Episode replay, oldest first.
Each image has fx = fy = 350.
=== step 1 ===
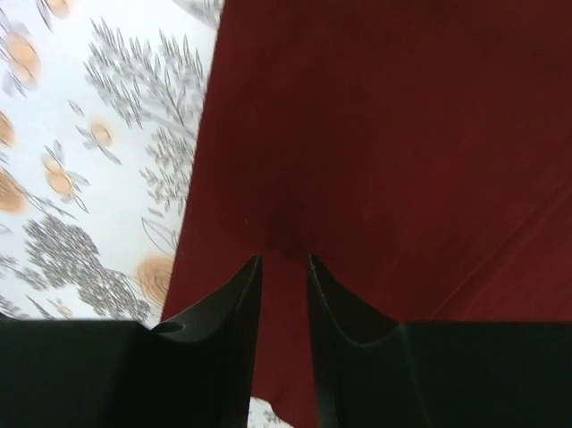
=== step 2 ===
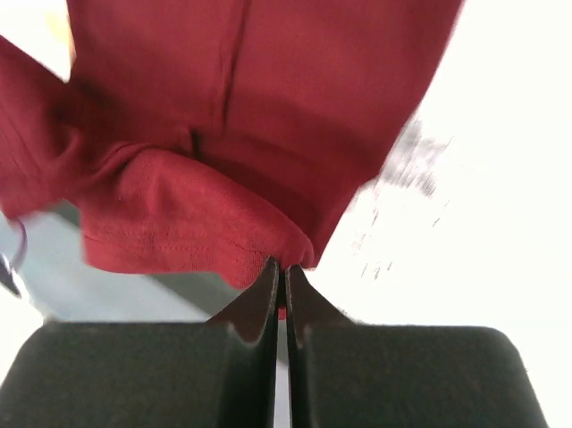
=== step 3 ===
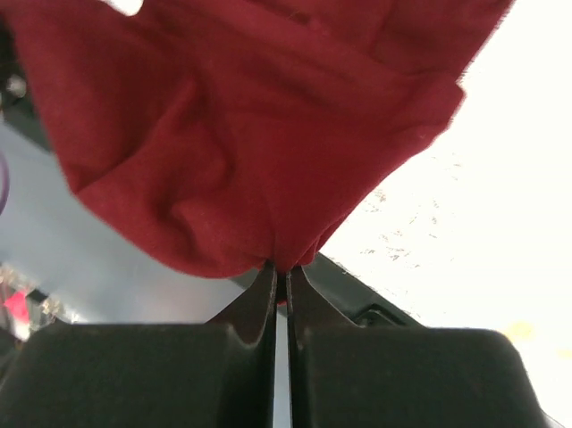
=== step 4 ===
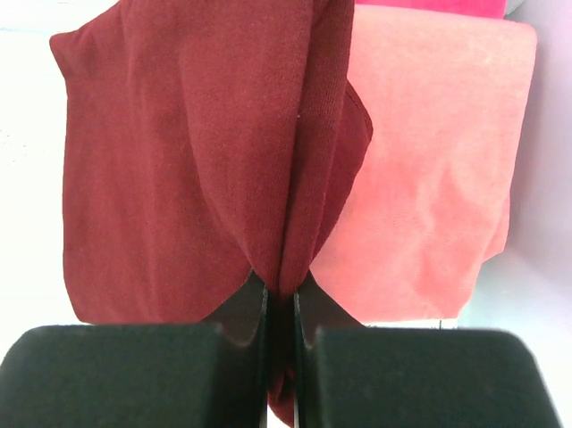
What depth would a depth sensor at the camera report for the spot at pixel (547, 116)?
approx. 0.219 m
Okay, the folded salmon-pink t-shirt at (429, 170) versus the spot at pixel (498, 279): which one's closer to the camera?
the folded salmon-pink t-shirt at (429, 170)
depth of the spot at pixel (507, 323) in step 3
approx. 0.317 m
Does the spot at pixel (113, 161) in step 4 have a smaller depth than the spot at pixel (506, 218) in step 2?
no
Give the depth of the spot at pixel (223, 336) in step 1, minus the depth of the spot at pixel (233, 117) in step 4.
-0.059 m
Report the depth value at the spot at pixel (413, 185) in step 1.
approx. 0.129 m
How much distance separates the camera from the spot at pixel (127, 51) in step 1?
approx. 0.134 m
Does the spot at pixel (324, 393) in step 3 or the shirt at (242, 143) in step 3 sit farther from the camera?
the shirt at (242, 143) in step 3
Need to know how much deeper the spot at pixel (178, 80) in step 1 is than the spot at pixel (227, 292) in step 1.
approx. 0.035 m
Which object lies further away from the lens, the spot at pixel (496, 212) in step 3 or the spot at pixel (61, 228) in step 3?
the spot at pixel (61, 228) in step 3
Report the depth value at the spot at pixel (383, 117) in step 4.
approx. 0.217 m
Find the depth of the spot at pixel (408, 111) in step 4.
approx. 0.216 m
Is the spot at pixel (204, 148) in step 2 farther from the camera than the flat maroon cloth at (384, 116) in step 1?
yes
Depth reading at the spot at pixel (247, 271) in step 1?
approx. 0.123 m
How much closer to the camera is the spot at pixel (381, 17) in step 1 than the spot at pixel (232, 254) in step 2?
0.056 m
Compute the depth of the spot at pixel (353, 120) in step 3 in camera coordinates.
approx. 0.219 m
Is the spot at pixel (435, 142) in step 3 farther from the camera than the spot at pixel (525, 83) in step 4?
yes
